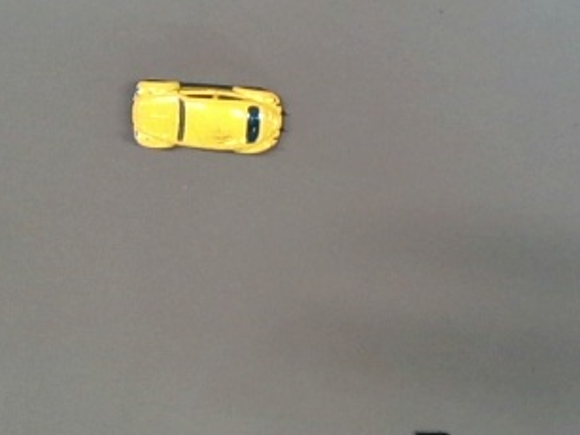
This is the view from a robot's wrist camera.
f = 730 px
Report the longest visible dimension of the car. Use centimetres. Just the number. 10.6
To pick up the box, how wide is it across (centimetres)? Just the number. can't see any box
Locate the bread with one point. not in view
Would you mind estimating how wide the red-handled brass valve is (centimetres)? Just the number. not in this picture
